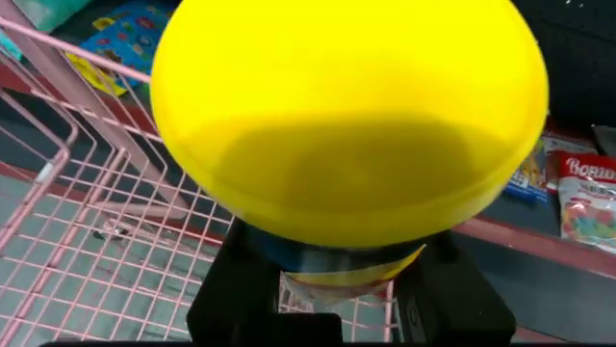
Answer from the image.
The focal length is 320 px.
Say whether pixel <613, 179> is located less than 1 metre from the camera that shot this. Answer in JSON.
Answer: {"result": true}
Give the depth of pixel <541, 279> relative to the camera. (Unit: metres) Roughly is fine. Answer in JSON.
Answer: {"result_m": 0.87}
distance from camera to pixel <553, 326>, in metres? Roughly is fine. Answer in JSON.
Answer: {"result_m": 0.83}
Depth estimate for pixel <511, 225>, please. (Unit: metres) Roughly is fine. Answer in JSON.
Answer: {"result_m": 0.50}
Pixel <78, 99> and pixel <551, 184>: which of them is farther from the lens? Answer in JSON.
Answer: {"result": "pixel <551, 184>"}
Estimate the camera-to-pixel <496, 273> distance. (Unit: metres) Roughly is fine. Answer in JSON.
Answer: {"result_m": 0.86}
